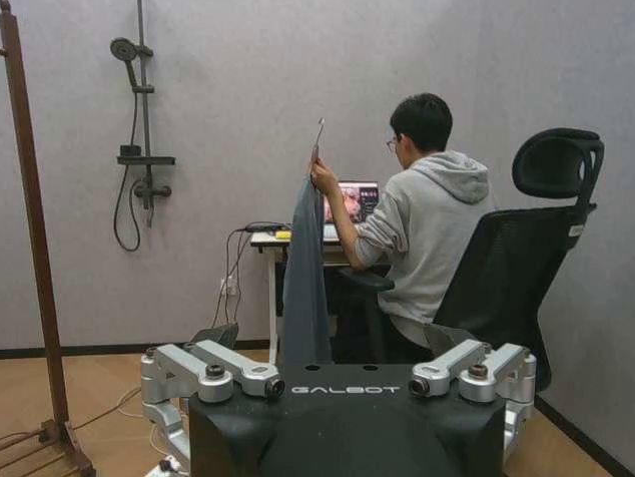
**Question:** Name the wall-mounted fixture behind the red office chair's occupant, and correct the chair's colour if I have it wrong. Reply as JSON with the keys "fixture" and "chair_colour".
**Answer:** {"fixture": "shower", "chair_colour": "black"}

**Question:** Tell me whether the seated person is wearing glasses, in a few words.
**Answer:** Yes, they are.

**Question:** Pixel [466, 169] further away than pixel [75, 195]? Answer yes or no.
**Answer:** no

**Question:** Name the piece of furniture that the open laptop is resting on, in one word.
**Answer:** desk

**Question:** what is distance of the garment @ [304, 282] to the camera
(Unit: metres) Roughly is fine. Reply in plain English.
**Answer:** I'd estimate 1.2m.

